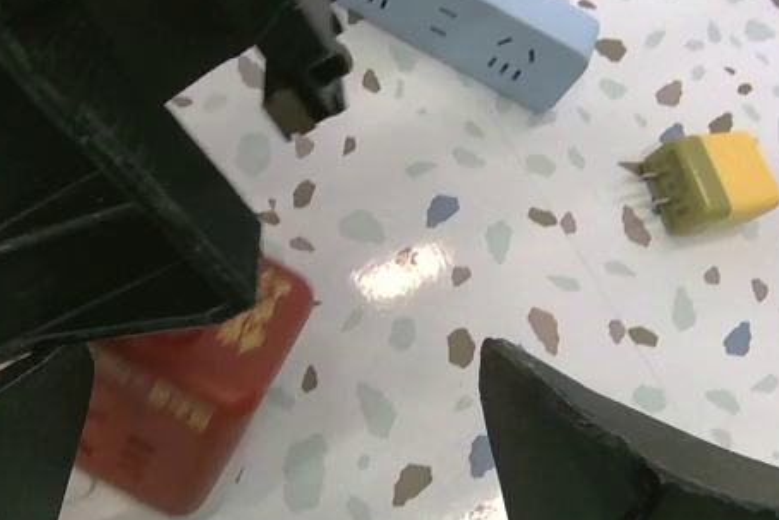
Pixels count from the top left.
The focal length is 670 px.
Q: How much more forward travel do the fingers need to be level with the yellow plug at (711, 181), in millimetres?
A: 133 millimetres
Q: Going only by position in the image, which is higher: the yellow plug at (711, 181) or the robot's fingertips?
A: the yellow plug at (711, 181)
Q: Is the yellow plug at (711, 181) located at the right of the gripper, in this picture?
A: yes
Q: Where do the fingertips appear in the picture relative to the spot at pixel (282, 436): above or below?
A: above
